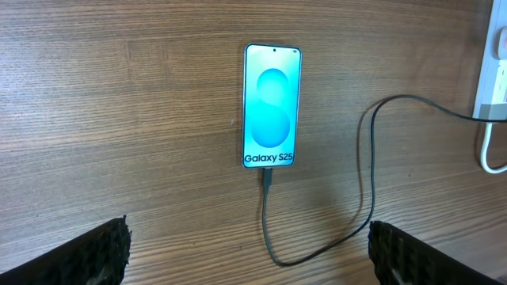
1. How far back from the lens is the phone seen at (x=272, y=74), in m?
Around 0.301 m.
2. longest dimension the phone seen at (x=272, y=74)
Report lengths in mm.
Somewhere around 143 mm.
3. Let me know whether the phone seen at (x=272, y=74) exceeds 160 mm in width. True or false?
false
